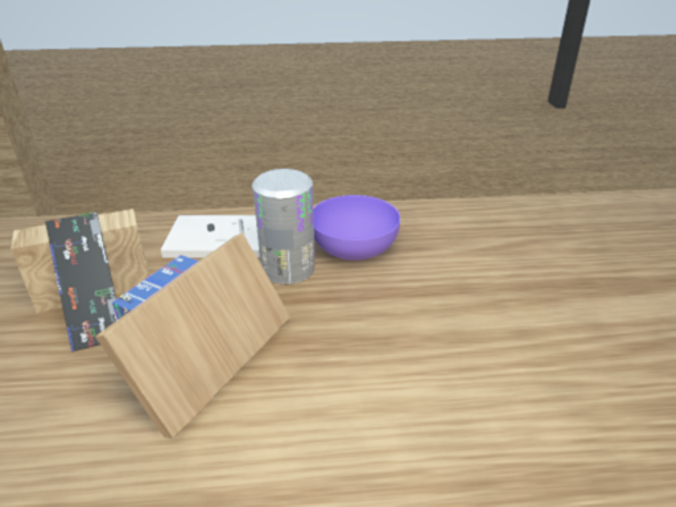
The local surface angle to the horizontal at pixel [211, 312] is 61°.
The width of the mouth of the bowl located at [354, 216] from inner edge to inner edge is 0.111 m.
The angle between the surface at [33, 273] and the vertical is 0°.
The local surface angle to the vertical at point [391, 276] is 90°.
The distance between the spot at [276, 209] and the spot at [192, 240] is 0.176 m.
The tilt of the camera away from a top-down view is 57°.
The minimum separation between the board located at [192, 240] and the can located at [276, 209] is 0.015 m.
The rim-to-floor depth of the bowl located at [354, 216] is 0.047 m.
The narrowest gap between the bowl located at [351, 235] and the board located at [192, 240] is 0.068 m.
